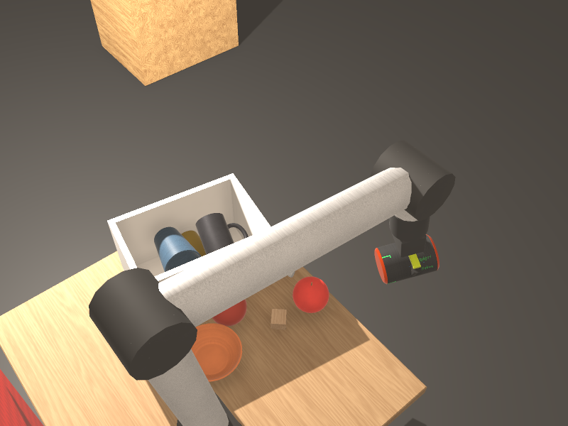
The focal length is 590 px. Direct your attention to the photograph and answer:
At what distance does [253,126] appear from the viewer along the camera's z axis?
285.3cm

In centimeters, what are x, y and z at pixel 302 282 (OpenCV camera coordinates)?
(4.1, 15.2, 128.2)

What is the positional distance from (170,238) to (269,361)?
0.339 m

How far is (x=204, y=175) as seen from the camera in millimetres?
2629

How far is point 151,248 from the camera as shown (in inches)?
54.18

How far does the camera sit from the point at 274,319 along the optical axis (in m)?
1.272

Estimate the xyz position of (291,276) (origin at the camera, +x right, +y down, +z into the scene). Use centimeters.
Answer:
(1.7, 14.8, 136.6)

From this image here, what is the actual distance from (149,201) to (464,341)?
4.548 feet

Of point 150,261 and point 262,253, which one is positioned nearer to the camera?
point 262,253

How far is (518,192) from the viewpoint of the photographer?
2.575 meters

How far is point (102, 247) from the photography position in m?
2.353

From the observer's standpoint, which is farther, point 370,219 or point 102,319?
point 370,219

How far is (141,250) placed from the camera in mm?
1362

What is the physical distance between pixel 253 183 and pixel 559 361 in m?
1.385

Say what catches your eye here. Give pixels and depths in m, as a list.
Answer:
- block (278, 319): 1.273 m
- can (401, 265): 1.122 m
- bowl (216, 350): 1.245 m
- cup (172, 246): 1.258 m

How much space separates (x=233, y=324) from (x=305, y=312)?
15.9 centimetres

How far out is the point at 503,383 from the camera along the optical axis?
1986 mm

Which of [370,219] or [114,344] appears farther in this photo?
[370,219]
